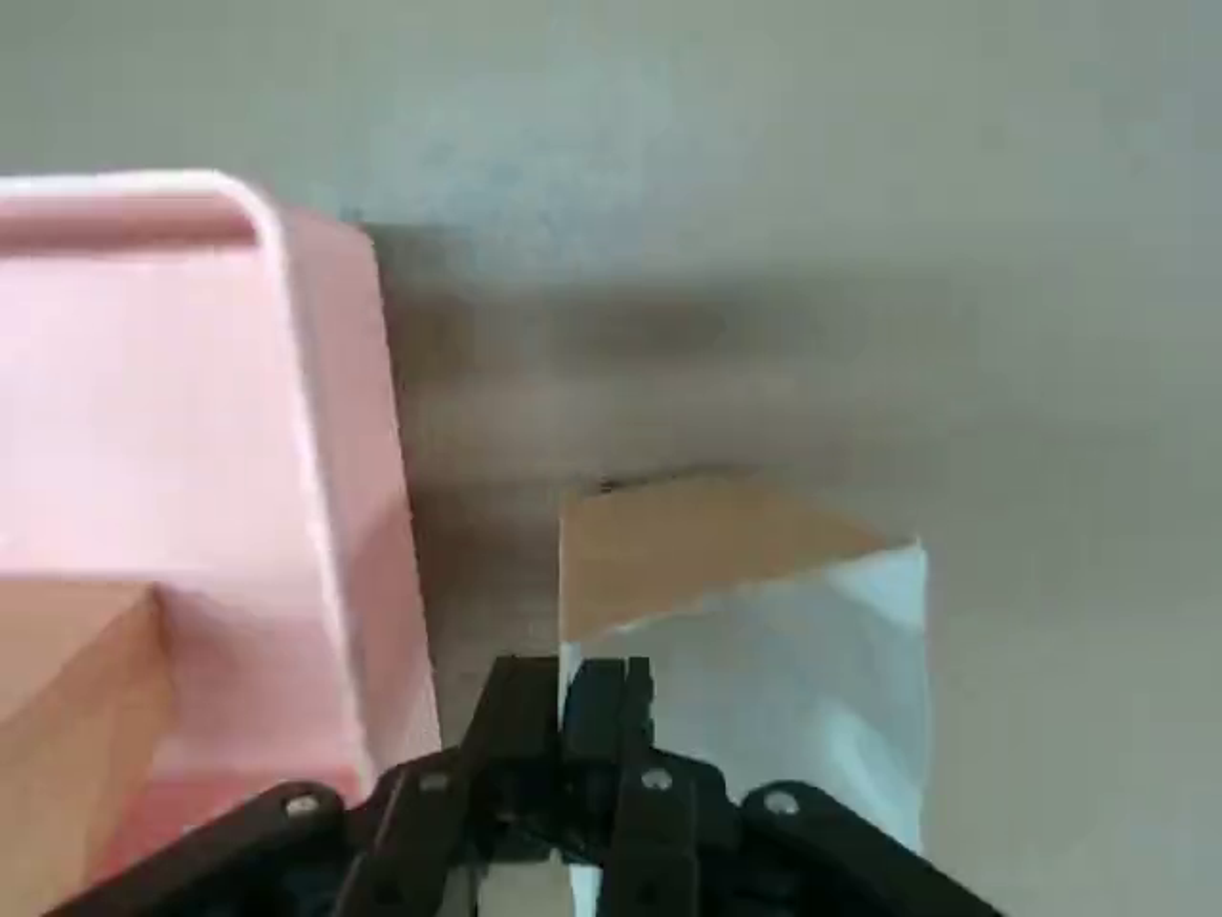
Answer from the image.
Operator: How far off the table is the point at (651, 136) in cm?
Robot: 0.0 cm.
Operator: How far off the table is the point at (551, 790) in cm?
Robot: 17.2 cm.
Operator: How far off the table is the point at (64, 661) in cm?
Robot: 5.7 cm.
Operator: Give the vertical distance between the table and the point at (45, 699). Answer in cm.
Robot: 7.2 cm.
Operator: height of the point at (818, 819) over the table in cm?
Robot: 18.6 cm.
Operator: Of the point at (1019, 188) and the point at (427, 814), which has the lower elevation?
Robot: The point at (1019, 188).
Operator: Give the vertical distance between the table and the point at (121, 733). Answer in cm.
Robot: 4.1 cm.
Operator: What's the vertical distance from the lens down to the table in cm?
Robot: 26.5 cm.
